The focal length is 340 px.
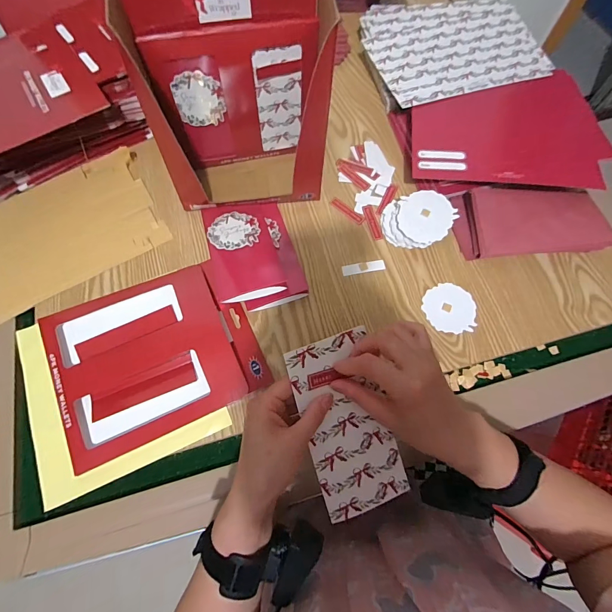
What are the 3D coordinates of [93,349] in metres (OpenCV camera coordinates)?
(-0.255, 0.052, 0.414)

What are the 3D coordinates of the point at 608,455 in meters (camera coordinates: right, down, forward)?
(0.498, 0.247, 0.569)

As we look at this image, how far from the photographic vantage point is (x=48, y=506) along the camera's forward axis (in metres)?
0.350

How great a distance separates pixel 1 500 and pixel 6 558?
2.15 inches

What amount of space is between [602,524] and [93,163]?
0.728 meters

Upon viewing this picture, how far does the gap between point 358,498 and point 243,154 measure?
46.2 cm

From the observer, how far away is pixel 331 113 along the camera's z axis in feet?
1.862

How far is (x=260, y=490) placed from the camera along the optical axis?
0.888 feet

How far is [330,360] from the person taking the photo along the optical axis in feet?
1.050

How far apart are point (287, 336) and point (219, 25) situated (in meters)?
0.345

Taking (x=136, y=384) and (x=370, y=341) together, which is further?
(x=136, y=384)

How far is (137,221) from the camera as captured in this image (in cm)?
48.6

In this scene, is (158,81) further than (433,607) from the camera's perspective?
Yes

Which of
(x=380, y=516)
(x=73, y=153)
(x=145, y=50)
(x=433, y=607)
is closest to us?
(x=433, y=607)

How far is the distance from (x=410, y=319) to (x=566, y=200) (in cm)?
27.0

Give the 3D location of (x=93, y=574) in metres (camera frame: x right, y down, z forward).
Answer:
(-0.534, 0.676, 0.868)

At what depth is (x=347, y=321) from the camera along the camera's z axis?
440mm

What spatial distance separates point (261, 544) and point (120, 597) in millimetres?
934

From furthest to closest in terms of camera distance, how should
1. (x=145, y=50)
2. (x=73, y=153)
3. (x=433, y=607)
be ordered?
(x=73, y=153) → (x=145, y=50) → (x=433, y=607)

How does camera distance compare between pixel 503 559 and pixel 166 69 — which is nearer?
pixel 166 69

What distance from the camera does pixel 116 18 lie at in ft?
1.084

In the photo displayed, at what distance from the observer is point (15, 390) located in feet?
1.295

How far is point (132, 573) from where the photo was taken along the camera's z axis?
3.033 feet
